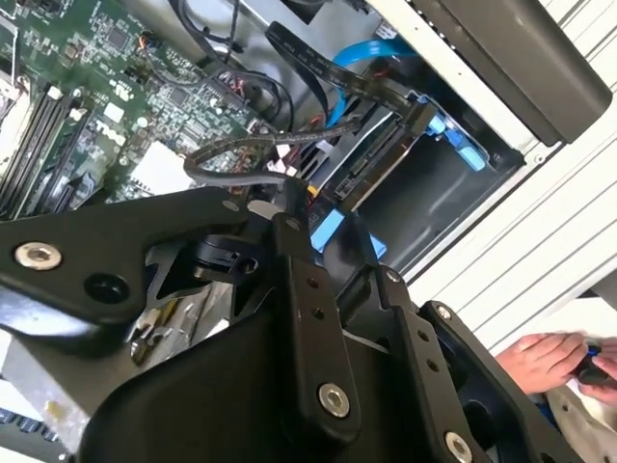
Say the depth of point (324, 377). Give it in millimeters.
The picture puts point (324, 377) at a depth of 69 millimeters.

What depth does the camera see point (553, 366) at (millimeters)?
The distance between the lens and point (553, 366) is 608 millimeters.

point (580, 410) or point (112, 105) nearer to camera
Of point (580, 410) and point (112, 105), the one in front from the camera's view is point (112, 105).

